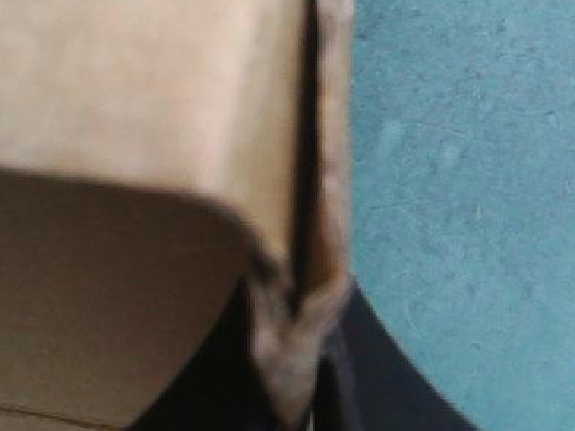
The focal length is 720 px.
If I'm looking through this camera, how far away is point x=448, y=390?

23.5 centimetres

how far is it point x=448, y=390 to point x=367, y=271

4.4 centimetres

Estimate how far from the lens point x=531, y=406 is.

23.2 centimetres

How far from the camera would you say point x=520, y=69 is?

25.4 centimetres

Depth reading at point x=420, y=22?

26.0 centimetres

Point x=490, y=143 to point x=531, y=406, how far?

8.5 centimetres

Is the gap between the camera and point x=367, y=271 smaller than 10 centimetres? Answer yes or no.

No

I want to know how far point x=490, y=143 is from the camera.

24.9 centimetres

